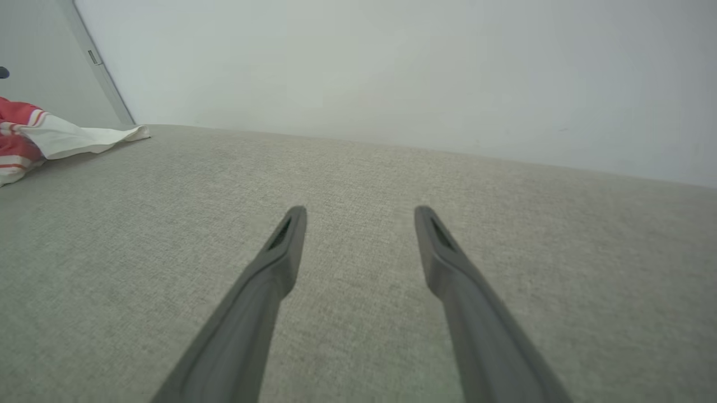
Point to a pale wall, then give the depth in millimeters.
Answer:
(391,72), 429 millimeters

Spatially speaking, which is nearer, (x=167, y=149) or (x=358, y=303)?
(x=358, y=303)

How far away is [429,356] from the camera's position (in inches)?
4.37

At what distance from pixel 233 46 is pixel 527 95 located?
0.517 metres

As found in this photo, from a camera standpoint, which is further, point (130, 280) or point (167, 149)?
point (167, 149)

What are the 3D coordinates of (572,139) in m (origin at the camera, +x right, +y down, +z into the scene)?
(0.309, -0.087, 0.382)

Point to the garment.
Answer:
(50, 137)

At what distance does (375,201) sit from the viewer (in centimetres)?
20.5

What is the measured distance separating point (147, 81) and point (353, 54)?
562 millimetres

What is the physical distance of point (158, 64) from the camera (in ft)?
2.004

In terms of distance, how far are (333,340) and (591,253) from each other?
15.2 cm

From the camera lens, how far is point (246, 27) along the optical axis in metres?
0.483

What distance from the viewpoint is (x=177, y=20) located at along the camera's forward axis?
0.529 m

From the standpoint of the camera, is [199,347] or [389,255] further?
[389,255]

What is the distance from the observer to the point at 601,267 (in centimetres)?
14.3

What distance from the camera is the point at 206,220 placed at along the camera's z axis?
196mm

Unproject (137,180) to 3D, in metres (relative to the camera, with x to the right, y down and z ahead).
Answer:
(-0.212, -0.019, 0.258)

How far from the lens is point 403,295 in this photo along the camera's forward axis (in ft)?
0.445

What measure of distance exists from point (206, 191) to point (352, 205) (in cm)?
12.8
